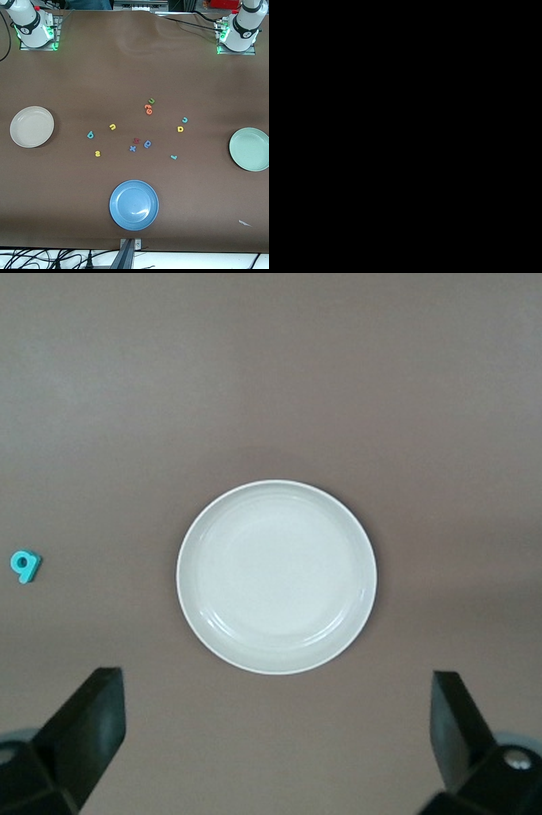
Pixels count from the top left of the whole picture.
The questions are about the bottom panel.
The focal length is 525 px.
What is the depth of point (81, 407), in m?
0.53
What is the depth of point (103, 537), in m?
0.54
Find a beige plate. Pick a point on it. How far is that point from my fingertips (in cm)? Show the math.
Where the fingertips would meet: at (282, 683), depth ≈ 16.4 cm
Beige plate: at (277, 579), depth ≈ 53.9 cm
Ahead = object depth − fingertip depth = 53.9 − 16.4 = 37.5 cm
Right of the fingertips ≈ -3.0 cm
Down from the fingertips ≈ 2.9 cm
Straight-line distance = √(ahead² + right² + down²) = √(37.5² + (-3.0)² + 2.9²) = 37.7 cm
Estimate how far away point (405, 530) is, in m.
0.54
